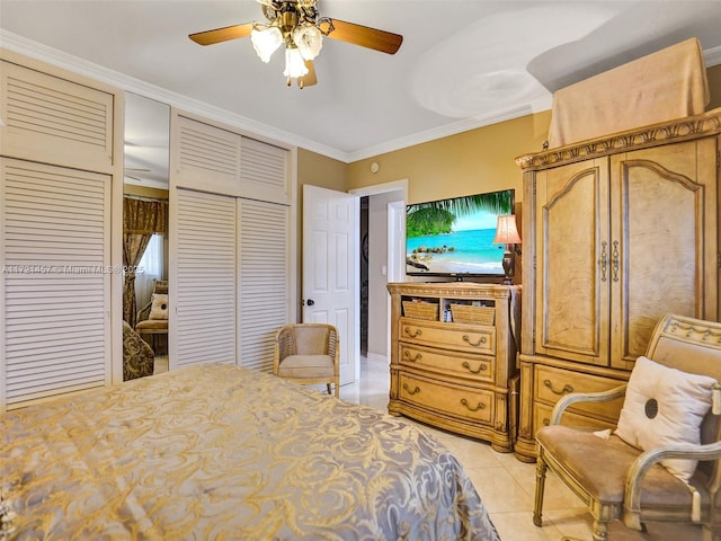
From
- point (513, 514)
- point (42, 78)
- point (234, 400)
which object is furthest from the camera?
point (42, 78)

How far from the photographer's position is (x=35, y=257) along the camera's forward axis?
221 cm

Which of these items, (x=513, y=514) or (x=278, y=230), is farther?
(x=278, y=230)

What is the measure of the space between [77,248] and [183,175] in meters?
0.94

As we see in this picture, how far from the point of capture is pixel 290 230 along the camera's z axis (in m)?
3.66

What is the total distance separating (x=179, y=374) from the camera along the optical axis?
6.18 feet

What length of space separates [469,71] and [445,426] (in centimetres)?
265

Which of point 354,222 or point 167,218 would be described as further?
point 354,222

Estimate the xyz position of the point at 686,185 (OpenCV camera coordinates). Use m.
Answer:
(1.69, -0.44, 1.81)

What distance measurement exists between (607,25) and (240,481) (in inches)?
109

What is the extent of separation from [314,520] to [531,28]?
2.52 metres

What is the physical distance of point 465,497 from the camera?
1.12m

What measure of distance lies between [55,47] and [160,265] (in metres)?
1.51

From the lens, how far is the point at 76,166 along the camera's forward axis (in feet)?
7.70

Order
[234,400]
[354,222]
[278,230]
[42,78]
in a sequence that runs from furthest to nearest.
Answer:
[354,222] → [278,230] → [42,78] → [234,400]

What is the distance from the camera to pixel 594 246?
6.89 feet

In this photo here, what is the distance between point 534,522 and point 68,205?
3.38 meters

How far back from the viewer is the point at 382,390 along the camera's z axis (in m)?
3.87

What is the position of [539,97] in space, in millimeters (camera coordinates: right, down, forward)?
(1398, -1354, 2730)

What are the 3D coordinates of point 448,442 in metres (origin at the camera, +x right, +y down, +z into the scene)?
(0.68, 1.33, 2.69)

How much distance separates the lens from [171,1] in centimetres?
181

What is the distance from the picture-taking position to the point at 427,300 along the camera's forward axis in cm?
313
